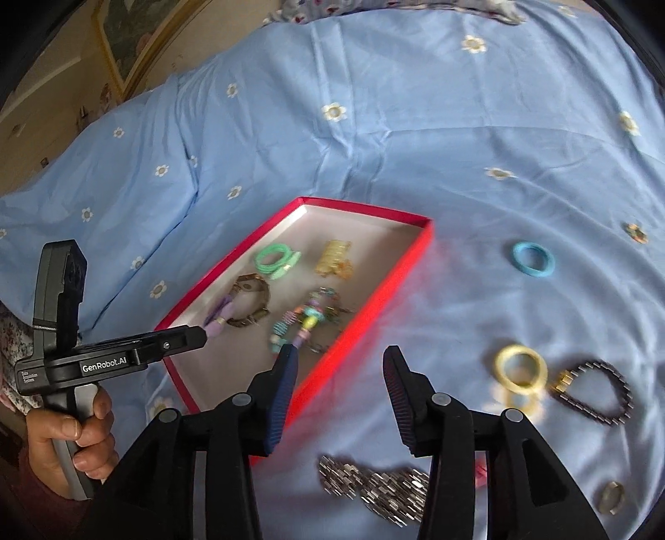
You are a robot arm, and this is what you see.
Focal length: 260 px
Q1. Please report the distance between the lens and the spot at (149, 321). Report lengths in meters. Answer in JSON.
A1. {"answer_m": 0.371}

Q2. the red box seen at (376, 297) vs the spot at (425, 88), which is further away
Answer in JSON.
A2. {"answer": "spot at (425, 88)"}

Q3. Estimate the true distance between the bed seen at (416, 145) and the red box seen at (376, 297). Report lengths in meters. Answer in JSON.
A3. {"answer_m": 0.331}

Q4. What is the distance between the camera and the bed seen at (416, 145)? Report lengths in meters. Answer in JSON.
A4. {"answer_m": 0.385}

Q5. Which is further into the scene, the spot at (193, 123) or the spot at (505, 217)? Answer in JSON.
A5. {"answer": "spot at (193, 123)"}

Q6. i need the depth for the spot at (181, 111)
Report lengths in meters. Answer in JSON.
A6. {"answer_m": 0.602}

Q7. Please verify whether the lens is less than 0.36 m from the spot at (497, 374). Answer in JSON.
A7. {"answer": true}

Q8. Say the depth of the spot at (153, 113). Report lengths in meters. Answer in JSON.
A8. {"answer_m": 0.581}

